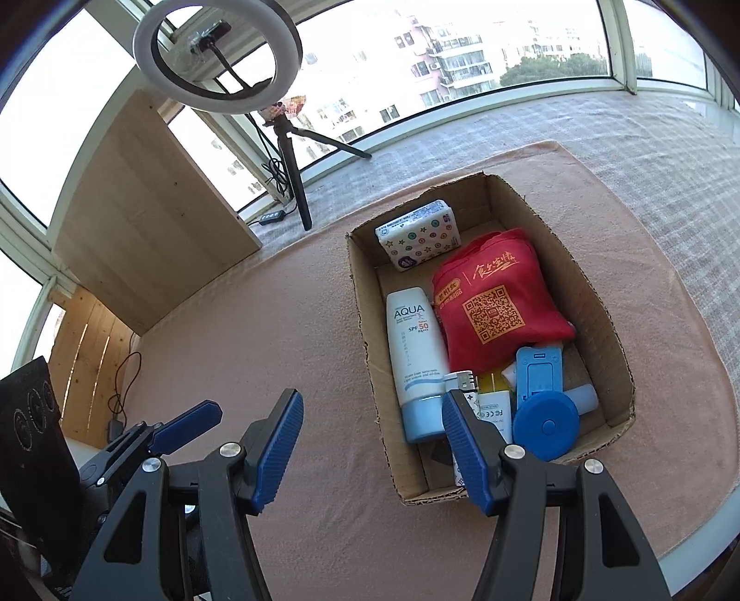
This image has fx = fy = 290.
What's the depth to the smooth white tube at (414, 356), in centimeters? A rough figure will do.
approx. 22 cm
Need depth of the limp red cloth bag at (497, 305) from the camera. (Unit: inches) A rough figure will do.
approx. 8 in
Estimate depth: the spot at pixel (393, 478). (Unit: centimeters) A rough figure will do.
approx. 16 cm
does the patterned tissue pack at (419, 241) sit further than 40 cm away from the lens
no
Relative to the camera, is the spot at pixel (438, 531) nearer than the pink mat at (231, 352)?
yes
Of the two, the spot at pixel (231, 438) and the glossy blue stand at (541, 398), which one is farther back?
the spot at pixel (231, 438)
